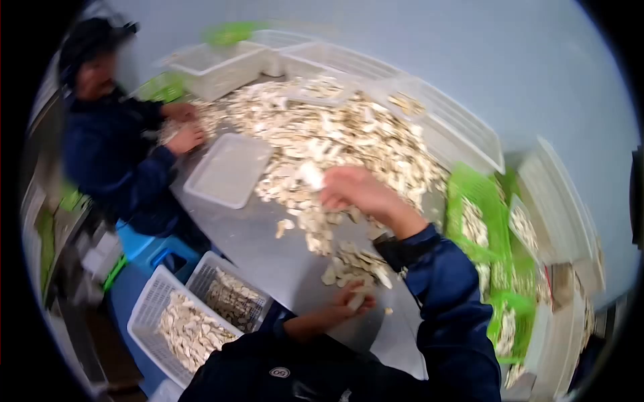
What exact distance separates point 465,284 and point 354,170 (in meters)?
0.248

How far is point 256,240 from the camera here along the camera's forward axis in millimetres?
477

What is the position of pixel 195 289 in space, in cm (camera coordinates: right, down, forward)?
(-70.1, 46.4, 79.8)

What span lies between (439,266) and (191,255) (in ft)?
3.975

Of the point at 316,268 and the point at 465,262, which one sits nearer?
the point at 465,262

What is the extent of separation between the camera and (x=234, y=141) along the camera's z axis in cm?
61.8

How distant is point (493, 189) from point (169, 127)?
4.252 ft

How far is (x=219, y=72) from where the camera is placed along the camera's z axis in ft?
2.495

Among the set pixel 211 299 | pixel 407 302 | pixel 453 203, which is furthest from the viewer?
pixel 211 299

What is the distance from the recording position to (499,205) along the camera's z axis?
0.569m

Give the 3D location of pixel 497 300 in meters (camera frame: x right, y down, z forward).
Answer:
(0.495, 0.308, 0.410)

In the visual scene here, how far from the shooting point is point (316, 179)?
11.82 inches

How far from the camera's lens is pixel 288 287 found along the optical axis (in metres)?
0.429

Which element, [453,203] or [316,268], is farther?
[453,203]

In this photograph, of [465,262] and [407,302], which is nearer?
[465,262]

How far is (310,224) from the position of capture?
52.5 centimetres

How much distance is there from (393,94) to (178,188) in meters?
0.767

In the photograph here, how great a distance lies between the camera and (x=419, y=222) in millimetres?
274

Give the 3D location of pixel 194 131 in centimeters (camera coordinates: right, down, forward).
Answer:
(-49.5, -24.2, 58.3)

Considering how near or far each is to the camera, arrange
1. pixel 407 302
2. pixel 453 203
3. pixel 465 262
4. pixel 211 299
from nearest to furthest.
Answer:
1. pixel 465 262
2. pixel 407 302
3. pixel 453 203
4. pixel 211 299

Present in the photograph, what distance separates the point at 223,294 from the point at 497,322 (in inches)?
46.16

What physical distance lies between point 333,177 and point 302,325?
0.267 metres

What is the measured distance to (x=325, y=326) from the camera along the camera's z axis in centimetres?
33.2
